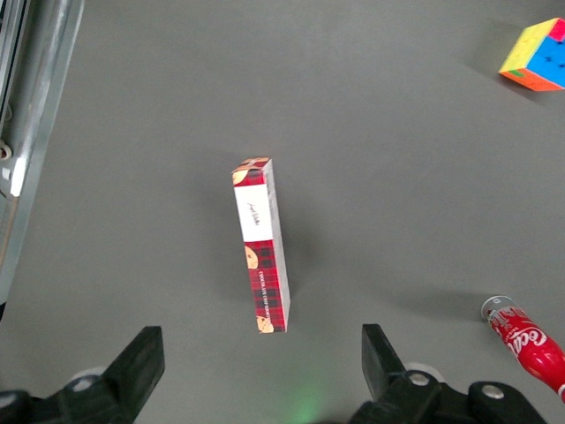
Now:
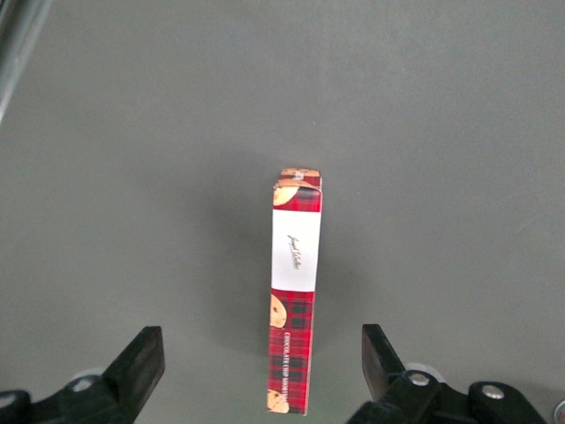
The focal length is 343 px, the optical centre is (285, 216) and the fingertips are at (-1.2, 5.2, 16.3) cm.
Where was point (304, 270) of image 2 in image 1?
[263, 225]
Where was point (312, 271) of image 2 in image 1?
[270, 225]
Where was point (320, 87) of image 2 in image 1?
[259, 98]
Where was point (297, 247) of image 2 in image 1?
[255, 210]
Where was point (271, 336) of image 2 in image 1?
[250, 276]
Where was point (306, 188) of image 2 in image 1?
[253, 169]
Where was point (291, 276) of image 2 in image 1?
[255, 230]
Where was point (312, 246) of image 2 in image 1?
[265, 207]
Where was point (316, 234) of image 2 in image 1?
[266, 199]
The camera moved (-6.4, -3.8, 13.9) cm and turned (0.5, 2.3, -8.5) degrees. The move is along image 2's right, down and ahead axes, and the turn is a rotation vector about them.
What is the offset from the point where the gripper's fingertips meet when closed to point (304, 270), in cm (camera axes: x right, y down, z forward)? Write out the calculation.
Match in image 1: (263, 225)
Lens distortion: small
Without the rotation = (263, 225) rotated by (-0.5, -2.3, 8.5) degrees = (248, 224)
Disparity in x = 248 − 304 = -56 px
Pixels from centre = 248 − 285 = -37 px
Depth = (focal length × move right − pixels from centre × move ahead) / disparity = (343 × (-6.4) − (-37) × 13.9) / (-56) = (-2195.2 − (-514.3)) / (-56) = -1680.9 / (-56) = 30.0 cm
Right of the camera = (x − centre x) × depth / focal length = (304 − 285) × 30.0 / 343 = 1.7 cm
Down from the camera = (y − centre y) × depth / focal length = (270 − 216) × 30.0 / 343 = 4.7 cm
From the fingertips = (right, down, depth) − fingertips = (1.7, 4.7, 30.0) − (-1.2, 5.2, 16.3) = (2.9, -0.5, 13.7) cm
Would the fingertips close on that exact spot? no
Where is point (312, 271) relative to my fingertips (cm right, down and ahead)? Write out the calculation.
Match in image 1: (270, 225)
Lens distortion: small
Without the rotation = (270, 225) rotated by (-0.5, -2.3, 8.5) degrees = (255, 225)
Disparity in x = 255 − 312 = -57 px
Pixels from centre = 255 − 285 = -30 px
Depth = (focal length × move right − pixels from centre × move ahead) / disparity = (343 × (-6.4) − (-30) × 13.9) / (-57) = (-2195.2 − (-417)) / (-57) = -1778.2 / (-57) = 31.2 cm
Right of the camera = (x − centre x) × depth / focal length = (312 − 285) × 31.2 / 343 = 2.5 cm
Down from the camera = (y − centre y) × depth / focal length = (271 − 216) × 31.2 / 343 = 5.0 cm
From the fingertips = (right, down, depth) − fingertips = (2.5, 5.0, 31.2) − (-1.2, 5.2, 16.3) = (3.7, -0.2, 14.9) cm
Would the fingertips close on that exact spot? no
